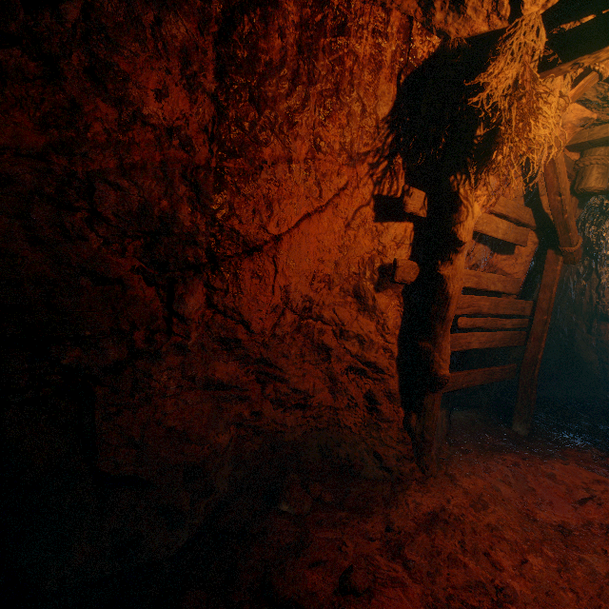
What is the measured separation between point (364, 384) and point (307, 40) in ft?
10.6

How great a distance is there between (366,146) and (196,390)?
2.78 metres

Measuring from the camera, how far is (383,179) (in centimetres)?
318

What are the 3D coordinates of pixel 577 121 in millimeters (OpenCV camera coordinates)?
(3375, -2268, 3770)

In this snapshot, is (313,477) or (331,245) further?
(313,477)

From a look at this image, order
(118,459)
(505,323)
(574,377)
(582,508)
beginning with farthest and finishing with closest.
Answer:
(574,377) > (505,323) > (582,508) > (118,459)

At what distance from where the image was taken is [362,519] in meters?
2.76

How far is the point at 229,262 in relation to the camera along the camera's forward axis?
2385mm

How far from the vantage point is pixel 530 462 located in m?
3.90

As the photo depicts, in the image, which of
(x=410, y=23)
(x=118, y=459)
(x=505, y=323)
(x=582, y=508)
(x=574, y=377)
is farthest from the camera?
(x=574, y=377)

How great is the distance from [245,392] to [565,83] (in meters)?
4.15

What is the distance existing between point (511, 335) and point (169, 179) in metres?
4.95

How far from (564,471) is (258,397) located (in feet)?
12.6

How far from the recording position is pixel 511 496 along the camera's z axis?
3293 mm

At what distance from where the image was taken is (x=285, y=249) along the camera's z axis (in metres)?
2.60

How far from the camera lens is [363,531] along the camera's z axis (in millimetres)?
2629

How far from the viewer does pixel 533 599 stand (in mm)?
2162

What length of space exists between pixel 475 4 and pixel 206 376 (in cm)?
379

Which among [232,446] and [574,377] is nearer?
[232,446]

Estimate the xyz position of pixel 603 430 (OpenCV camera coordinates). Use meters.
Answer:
(5.21, 2.19, 5.30)

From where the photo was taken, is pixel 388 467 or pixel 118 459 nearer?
pixel 118 459

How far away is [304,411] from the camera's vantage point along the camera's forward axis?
10.7 feet

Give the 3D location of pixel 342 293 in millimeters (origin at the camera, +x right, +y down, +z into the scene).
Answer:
(392, -114, 3174)
